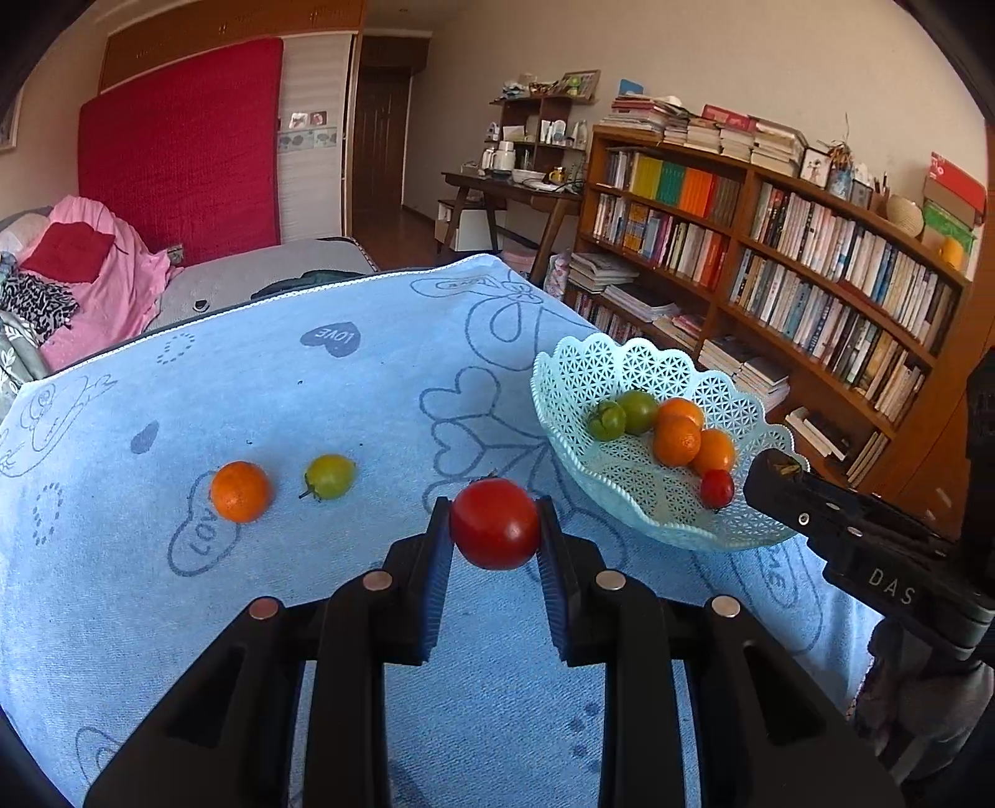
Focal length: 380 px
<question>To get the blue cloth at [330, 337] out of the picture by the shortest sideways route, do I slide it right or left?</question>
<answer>left</answer>
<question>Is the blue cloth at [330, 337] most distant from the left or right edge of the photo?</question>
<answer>right</answer>
